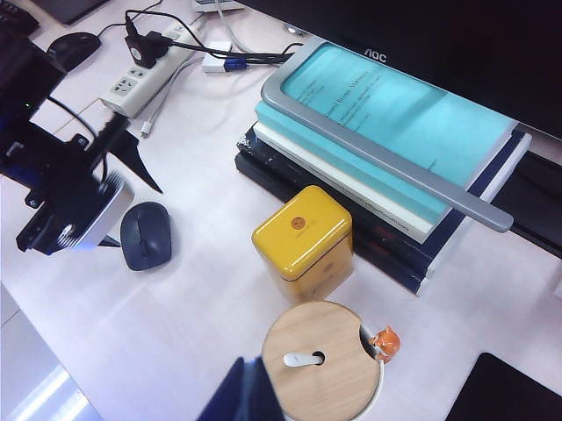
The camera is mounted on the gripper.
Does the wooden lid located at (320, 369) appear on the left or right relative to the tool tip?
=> right
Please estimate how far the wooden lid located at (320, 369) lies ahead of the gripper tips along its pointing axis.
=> 6.3 inches
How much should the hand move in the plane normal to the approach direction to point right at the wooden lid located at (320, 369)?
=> right: 1.4 inches, down: 8.6 inches
